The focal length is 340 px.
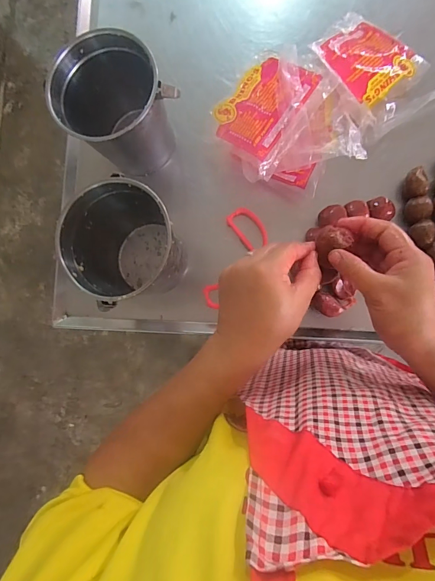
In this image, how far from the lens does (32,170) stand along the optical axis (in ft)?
4.607

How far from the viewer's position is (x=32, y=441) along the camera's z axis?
1335mm

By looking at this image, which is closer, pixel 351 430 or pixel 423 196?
pixel 351 430

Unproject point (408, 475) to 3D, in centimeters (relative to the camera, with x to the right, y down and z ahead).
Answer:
(11.2, 10.8, 19.8)

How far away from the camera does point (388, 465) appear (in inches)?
8.22

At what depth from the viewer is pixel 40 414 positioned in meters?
1.289

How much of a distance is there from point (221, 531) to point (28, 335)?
1.460 m

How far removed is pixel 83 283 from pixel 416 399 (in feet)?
1.144

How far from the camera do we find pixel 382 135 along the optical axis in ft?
1.526

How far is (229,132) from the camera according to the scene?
0.450m

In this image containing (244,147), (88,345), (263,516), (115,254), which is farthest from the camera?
(88,345)

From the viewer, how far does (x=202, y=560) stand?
0.550 ft

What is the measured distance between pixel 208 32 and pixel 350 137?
292 mm

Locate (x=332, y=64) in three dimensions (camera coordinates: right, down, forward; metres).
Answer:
(0.147, -0.288, 0.430)

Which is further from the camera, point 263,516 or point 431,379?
point 431,379

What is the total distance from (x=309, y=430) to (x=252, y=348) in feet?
0.252

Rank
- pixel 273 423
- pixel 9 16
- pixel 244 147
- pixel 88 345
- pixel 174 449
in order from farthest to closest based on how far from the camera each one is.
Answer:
1. pixel 9 16
2. pixel 88 345
3. pixel 244 147
4. pixel 174 449
5. pixel 273 423

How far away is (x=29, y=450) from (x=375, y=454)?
60.70 inches

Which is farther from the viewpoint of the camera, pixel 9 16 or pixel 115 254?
pixel 9 16

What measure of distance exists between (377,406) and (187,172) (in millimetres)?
408

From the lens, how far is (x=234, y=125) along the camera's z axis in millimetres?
448

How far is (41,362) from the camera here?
134.1 centimetres

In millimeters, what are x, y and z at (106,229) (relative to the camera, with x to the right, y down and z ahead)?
(-150, -82, 454)
